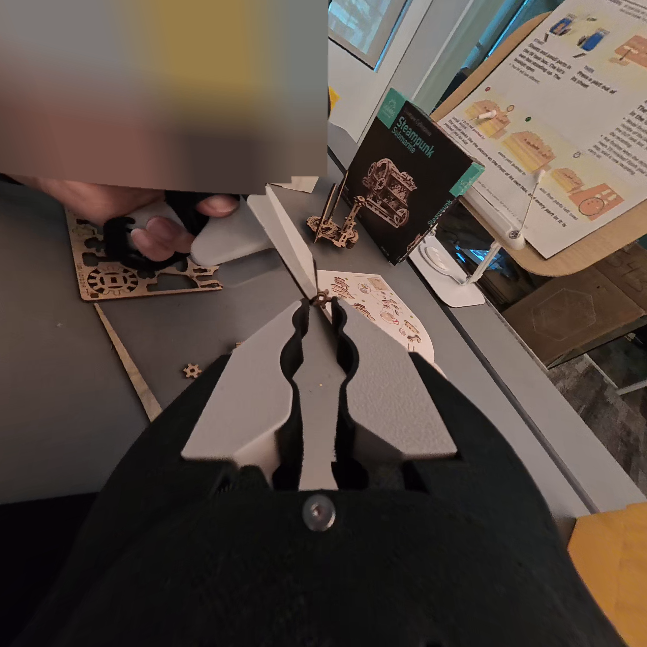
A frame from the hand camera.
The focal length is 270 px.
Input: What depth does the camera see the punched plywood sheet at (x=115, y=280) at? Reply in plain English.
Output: 8.2 inches, roughly.
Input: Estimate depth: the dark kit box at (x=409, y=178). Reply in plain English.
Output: It's about 15.8 inches away.
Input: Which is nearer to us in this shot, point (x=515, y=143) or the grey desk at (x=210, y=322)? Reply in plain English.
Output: Closer: the grey desk at (x=210, y=322)
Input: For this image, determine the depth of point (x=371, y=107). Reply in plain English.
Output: I'd estimate 120.5 inches.
